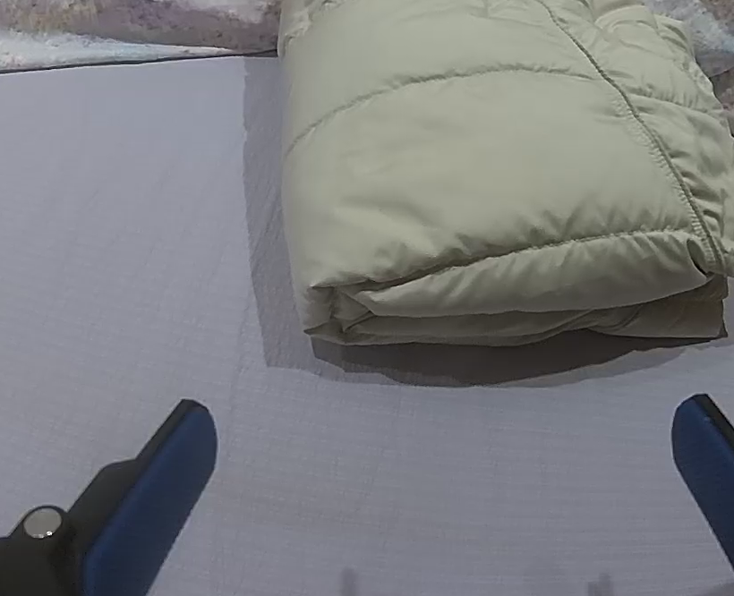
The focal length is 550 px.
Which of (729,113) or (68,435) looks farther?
(729,113)

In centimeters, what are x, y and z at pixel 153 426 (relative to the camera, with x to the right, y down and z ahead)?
(-10.0, 6.0, 23.9)

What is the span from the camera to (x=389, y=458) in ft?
0.808

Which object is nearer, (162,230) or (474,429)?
(474,429)

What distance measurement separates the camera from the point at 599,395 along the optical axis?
277 millimetres

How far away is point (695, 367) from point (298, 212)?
0.250 meters

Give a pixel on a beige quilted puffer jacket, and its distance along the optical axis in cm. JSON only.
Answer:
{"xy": [496, 143], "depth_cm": 22.4}

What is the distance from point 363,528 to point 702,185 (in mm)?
233

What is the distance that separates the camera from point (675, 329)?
0.293m

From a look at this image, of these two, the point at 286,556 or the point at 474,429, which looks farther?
the point at 474,429

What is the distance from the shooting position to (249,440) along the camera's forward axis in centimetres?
24.3

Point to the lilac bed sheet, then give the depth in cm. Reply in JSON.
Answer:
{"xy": [4, 242], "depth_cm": 28.1}

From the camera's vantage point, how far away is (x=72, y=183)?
31.4 centimetres

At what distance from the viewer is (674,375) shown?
0.289m

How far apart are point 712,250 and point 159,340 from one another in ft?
0.936

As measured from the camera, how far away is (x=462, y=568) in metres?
0.219

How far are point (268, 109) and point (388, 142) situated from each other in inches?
7.02

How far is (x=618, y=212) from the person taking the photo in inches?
8.48

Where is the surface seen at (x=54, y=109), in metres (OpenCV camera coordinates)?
(-0.242, -0.133, 0.351)
